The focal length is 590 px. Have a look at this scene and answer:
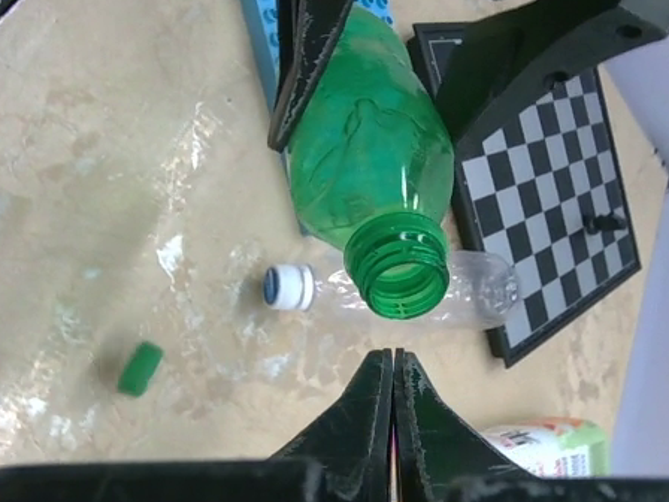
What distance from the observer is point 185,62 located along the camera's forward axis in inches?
15.54

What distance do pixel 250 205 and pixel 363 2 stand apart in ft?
0.623

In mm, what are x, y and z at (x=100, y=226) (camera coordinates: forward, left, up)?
(350, 132, 13)

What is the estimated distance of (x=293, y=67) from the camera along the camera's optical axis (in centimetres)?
20.6

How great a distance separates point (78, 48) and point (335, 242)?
0.239 metres

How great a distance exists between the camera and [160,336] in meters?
0.362

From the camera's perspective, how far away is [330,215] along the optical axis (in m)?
0.196

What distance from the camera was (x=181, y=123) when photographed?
388 millimetres

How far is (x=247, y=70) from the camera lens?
1.385 feet

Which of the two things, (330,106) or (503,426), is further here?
(503,426)

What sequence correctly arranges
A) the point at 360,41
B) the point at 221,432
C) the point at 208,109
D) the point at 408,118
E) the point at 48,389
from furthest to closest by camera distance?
the point at 208,109 > the point at 221,432 > the point at 48,389 > the point at 360,41 > the point at 408,118

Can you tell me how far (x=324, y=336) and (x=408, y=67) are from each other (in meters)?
0.242

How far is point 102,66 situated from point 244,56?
0.320 ft

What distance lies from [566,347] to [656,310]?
22.8 cm

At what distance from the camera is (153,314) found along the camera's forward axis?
1.183 ft

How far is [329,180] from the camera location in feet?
0.641

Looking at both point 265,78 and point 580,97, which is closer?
point 265,78

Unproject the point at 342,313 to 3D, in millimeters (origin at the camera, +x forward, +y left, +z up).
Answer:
(428, -7, -45)

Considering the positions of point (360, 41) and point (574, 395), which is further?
point (574, 395)

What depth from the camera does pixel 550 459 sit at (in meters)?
0.460

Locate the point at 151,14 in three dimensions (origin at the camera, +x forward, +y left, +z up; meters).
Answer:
(0.386, 0.112, 0.145)

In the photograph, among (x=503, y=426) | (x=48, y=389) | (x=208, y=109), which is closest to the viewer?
(x=48, y=389)

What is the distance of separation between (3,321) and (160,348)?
0.082 metres
